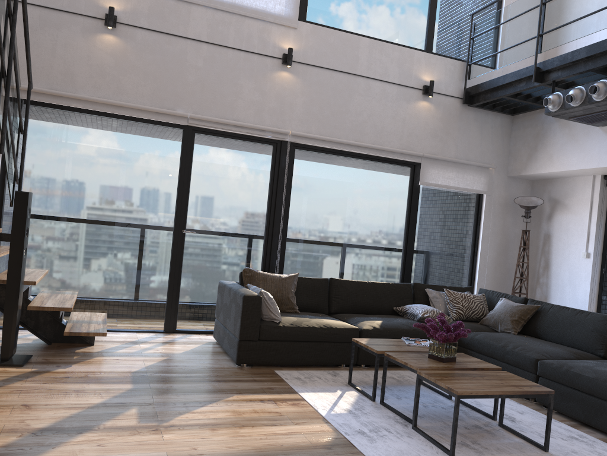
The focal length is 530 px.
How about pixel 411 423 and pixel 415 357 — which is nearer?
pixel 411 423

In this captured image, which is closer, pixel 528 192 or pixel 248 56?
pixel 248 56

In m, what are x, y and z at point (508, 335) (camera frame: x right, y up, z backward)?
(1.83, -0.88, -4.70)

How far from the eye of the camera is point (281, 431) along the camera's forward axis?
2913 millimetres

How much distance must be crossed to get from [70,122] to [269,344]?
2.73 meters

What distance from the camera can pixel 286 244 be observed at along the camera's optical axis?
18.4 ft

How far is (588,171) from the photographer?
5555 millimetres

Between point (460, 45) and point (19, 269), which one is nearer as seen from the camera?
point (19, 269)

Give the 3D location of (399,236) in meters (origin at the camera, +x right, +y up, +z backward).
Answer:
(1.12, 0.00, -6.09)

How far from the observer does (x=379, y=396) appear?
373 centimetres

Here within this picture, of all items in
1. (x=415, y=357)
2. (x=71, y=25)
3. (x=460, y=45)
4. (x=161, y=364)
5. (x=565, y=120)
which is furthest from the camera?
(x=460, y=45)

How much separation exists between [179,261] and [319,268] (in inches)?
59.1

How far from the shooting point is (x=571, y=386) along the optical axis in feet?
11.9

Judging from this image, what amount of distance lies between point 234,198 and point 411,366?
2.80 meters

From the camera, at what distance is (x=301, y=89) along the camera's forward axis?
18.1 ft

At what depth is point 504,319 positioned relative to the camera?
4944mm

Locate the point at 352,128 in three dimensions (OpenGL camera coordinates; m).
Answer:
(0.54, 1.17, -5.74)

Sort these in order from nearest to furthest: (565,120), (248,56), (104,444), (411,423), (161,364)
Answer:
(104,444) → (411,423) → (161,364) → (248,56) → (565,120)

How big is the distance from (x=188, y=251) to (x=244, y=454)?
116 inches

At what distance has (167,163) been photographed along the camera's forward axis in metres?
5.13

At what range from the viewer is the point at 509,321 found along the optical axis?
16.0ft

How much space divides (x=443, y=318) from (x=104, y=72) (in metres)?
3.69

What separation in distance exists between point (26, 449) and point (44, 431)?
0.72ft
